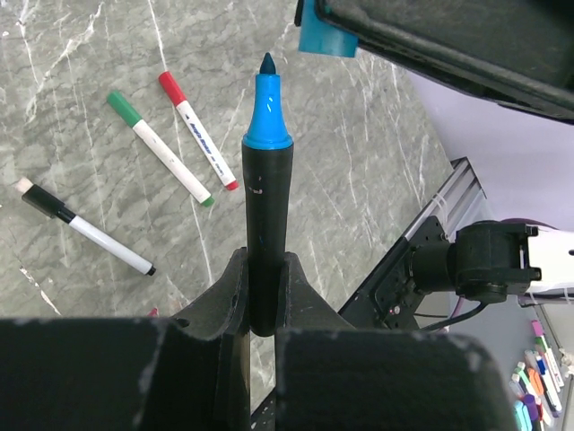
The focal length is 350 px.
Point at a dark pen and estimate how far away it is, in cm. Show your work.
Position in the image: (267, 202)
Endpoints: (246, 194), (289, 194)
Size in the image = 289 − 246 = 43 px
Physical size ≈ 1.4 cm
Depth = focal length × physical size ÷ size in the image = 350 × 1.4 ÷ 43 = 11.4 cm
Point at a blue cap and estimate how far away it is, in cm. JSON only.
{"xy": [325, 36], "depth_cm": 9.1}
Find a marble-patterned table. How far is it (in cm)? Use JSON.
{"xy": [359, 180], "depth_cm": 46.5}
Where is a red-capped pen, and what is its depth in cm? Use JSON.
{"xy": [197, 130], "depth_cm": 32.7}
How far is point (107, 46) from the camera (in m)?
0.30
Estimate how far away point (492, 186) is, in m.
0.66
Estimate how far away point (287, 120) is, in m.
0.41
